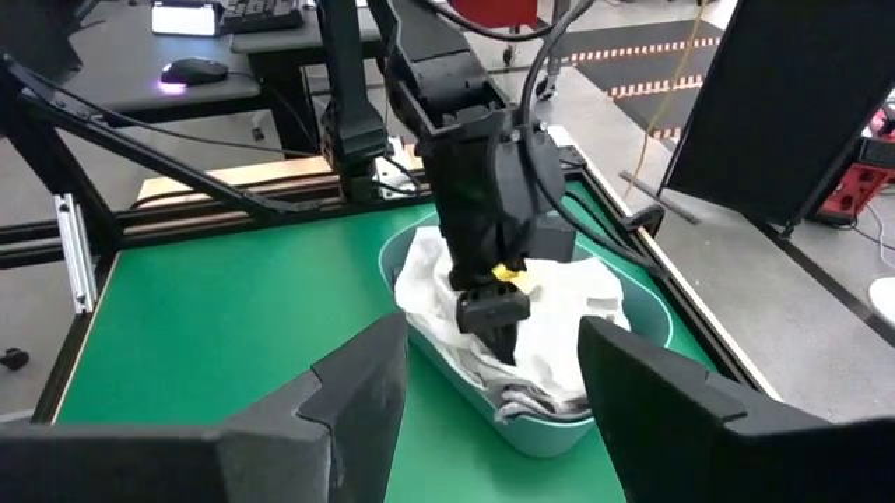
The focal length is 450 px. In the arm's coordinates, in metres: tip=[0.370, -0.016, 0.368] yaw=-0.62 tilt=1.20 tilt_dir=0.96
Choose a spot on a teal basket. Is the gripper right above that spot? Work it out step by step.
Teal basket: at (650, 315)
Going straight down, the gripper lands: below the image
Offset right in the image ≈ 0.174 m
Offset up in the image ≈ 0.214 m
Image right, in the arm's axes = (cos(yaw), sin(yaw)) = (cos(-0.62), sin(-0.62)) = (0.814, -0.581)
Image up, in the arm's axes = (-sin(yaw), cos(yaw)) = (0.581, 0.814)
Move = offset right × image right + offset up × image up = 0.174 × (0.814, -0.581) + 0.214 × (0.581, 0.814) = (0.266, 0.073) m
New position = tip + move = (0.370, -0.016) + (0.266, 0.073) = (0.636, 0.057) m
Distance to move = √(0.266² + 0.073²) = 0.276 m
Lined up (within 0.02 m)? 0.276 ≥ 0.02, so no
